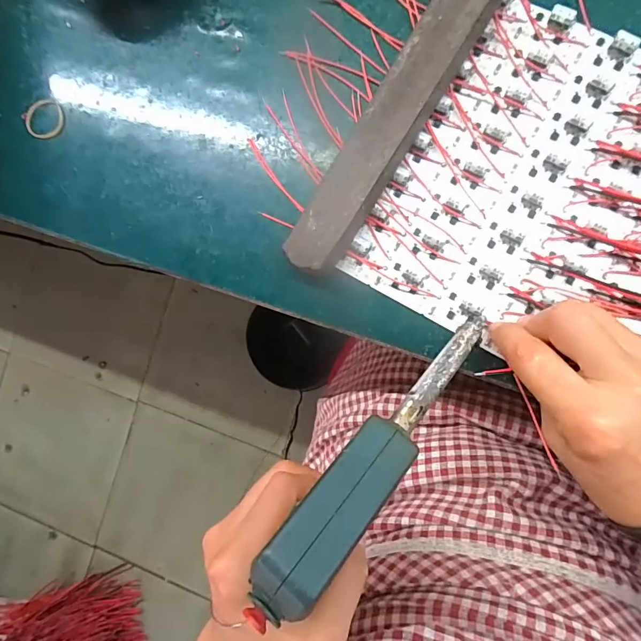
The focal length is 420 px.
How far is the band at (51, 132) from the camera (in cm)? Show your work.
Opposite edges: (22, 118), (65, 118)
True size ~ 3.2 cm
Size in the image = 65 - 22 = 43 px
Depth = focal length * true size / size in the image = 420 * 3.2 / 43 = 31.3 cm
